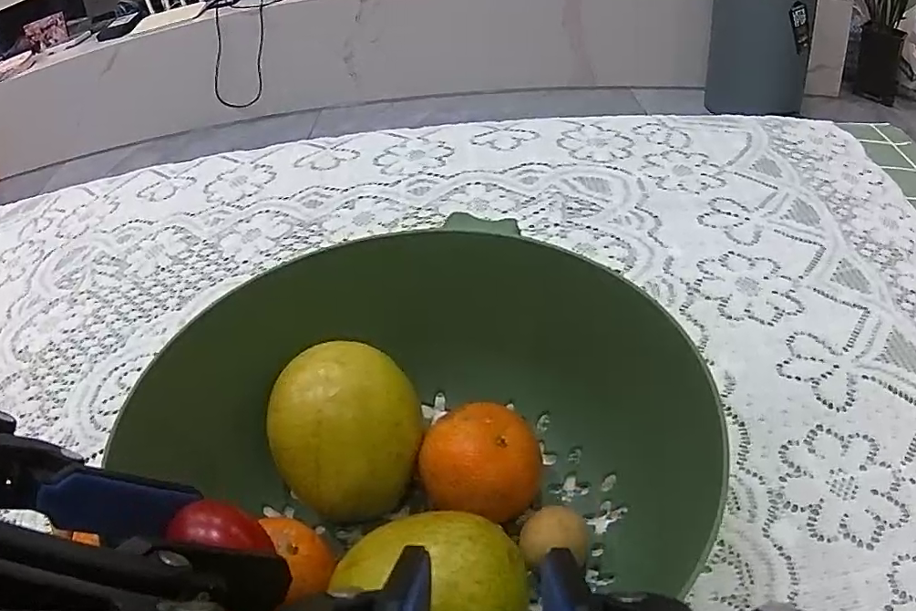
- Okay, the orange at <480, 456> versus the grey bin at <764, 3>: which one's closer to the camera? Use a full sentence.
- When the orange at <480, 456> and the grey bin at <764, 3> are compared by distance to the camera, the closer is the orange.
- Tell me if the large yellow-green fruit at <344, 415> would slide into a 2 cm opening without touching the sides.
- No.
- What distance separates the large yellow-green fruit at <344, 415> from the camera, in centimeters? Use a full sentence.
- From the lens, the large yellow-green fruit at <344, 415> is about 23.6 cm away.
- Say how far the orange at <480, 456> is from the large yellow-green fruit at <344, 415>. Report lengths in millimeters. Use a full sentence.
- A string stretched from the orange at <480, 456> to the large yellow-green fruit at <344, 415> would measure 50 mm.
